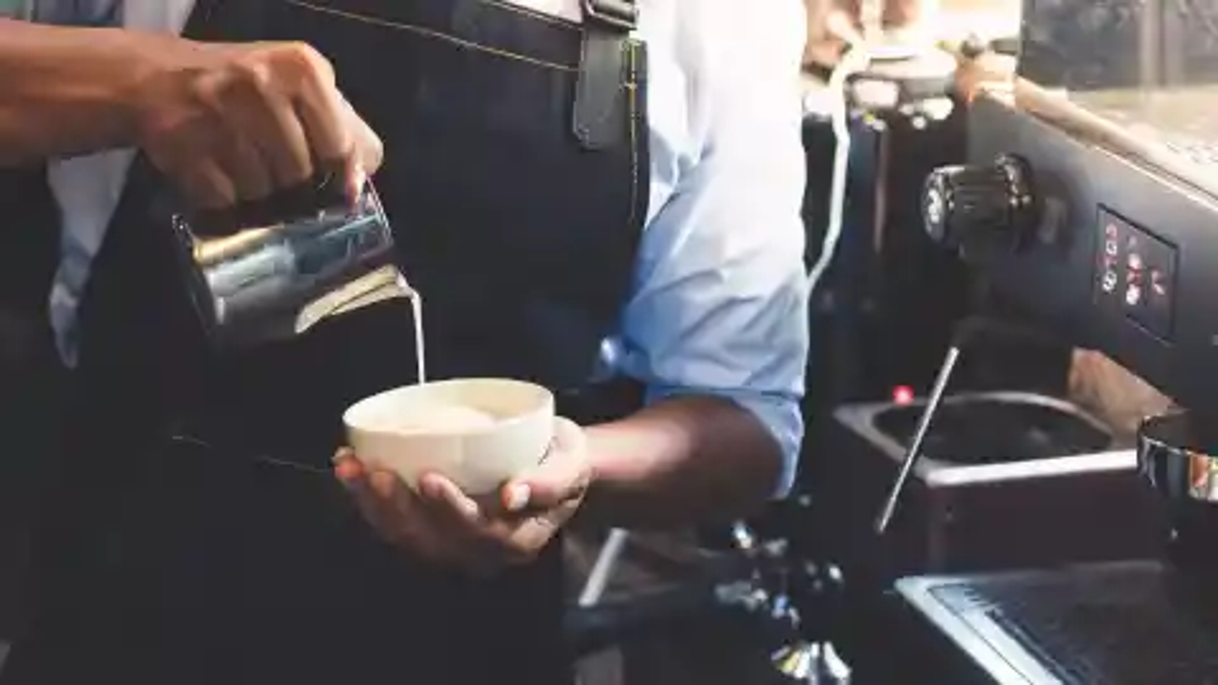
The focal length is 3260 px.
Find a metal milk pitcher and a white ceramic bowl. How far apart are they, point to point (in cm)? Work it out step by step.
Metal milk pitcher: pixel (290, 267), depth ≈ 165.7 cm
White ceramic bowl: pixel (455, 430), depth ≈ 159.5 cm
Difference across the image ≈ 11.9 cm
Depth difference = 165.7 − 159.5 = 6.2 cm
Straight-line distance = √(difference across the image² + depth difference²) = √(11.9² + 6.2²) = 13.4 cm
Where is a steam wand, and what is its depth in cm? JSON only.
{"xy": [937, 402], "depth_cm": 190.0}
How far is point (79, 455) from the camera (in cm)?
182.5
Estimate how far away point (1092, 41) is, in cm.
187.3
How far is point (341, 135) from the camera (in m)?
1.577
